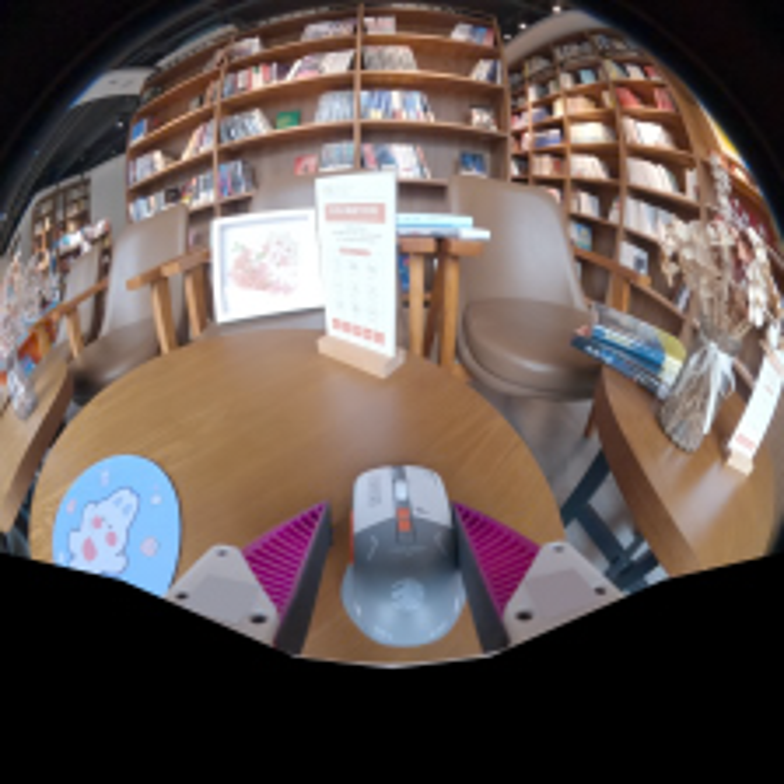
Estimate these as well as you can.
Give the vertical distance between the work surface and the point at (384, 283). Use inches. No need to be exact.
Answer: 4 inches.
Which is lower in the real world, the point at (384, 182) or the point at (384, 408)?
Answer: The point at (384, 408).
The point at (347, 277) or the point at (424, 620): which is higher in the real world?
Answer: The point at (347, 277).
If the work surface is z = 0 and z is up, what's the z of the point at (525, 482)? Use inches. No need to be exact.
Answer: 0 inches.
